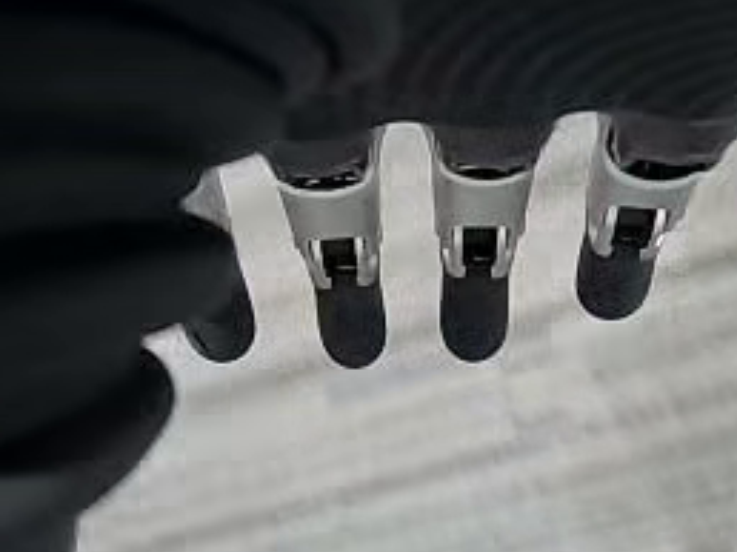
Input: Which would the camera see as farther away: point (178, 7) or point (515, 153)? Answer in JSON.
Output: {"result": "point (515, 153)"}
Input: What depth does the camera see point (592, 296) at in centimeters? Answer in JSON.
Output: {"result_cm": 19}
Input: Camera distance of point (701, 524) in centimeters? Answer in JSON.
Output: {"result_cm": 57}
